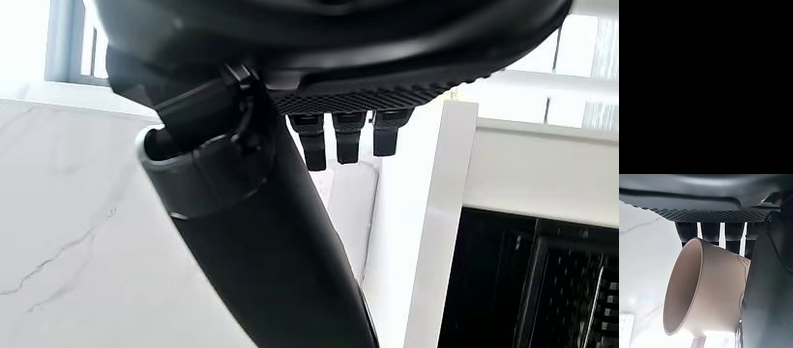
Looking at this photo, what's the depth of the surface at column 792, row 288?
5.6 cm.
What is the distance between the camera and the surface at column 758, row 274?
6.6 cm.
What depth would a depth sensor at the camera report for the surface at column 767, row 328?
6.7 cm.
